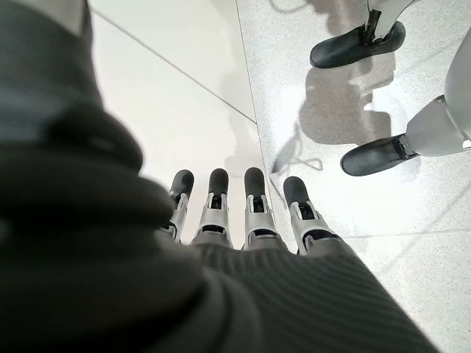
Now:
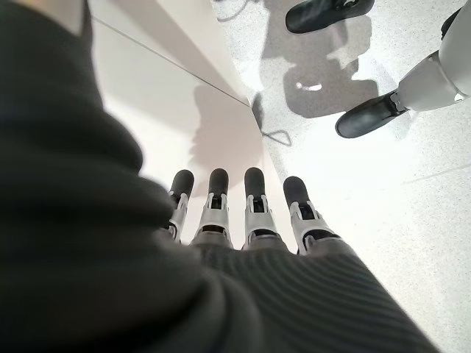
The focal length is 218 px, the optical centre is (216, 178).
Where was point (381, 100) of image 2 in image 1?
[391, 141]
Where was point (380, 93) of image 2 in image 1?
[392, 134]
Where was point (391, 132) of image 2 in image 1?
[397, 176]
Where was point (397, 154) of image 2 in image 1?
[400, 202]
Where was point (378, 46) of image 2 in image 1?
[398, 88]
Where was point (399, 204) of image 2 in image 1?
[393, 255]
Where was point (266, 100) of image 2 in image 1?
[275, 120]
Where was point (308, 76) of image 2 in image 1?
[322, 104]
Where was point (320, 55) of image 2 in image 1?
[337, 86]
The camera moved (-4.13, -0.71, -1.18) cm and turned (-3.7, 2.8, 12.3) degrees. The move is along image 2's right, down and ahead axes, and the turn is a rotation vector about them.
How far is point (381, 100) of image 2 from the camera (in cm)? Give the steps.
In image 1: (391, 141)
Lens distortion: small
Without the rotation = (391, 141) rotated by (3.7, -2.8, -12.3) degrees = (364, 93)
Parallax in x = 364 − 381 = -17 px
Pixels from centre = 364 − 216 = 148 px
Depth = (focal length × move right − pixels from centre × move ahead) / parallax = (218 × (-4.13) − 148 × (-1.18)) / (-17) = (-900.34 − (-174.64)) / (-17) = -725.7 / (-17) = 42.7 cm
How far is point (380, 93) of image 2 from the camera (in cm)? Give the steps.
In image 1: (392, 134)
Lens distortion: small
Without the rotation = (392, 134) rotated by (3.7, -2.8, -12.3) degrees = (364, 86)
Parallax in x = 364 − 380 = -16 px
Pixels from centre = 364 − 216 = 148 px
Depth = (focal length × move right − pixels from centre × move ahead) / parallax = (218 × (-4.13) − 148 × (-1.18)) / (-16) = (-900.34 − (-174.64)) / (-16) = -725.7 / (-16) = 45.4 cm
